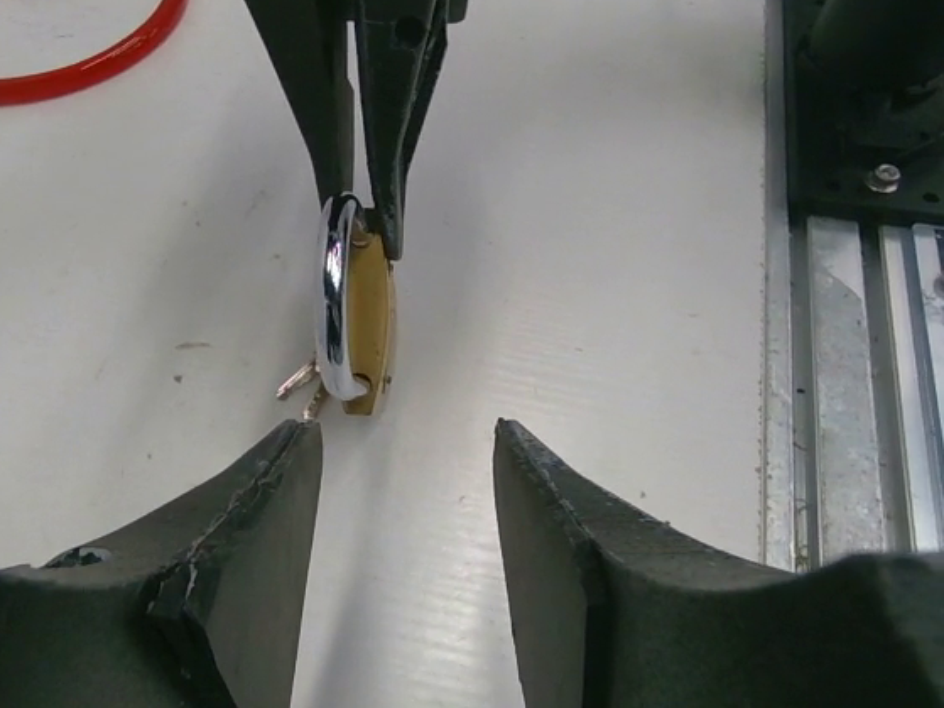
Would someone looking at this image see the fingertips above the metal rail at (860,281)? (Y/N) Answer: N
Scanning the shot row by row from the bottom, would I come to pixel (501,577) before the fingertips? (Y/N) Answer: Y
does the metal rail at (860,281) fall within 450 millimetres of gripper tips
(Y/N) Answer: Y
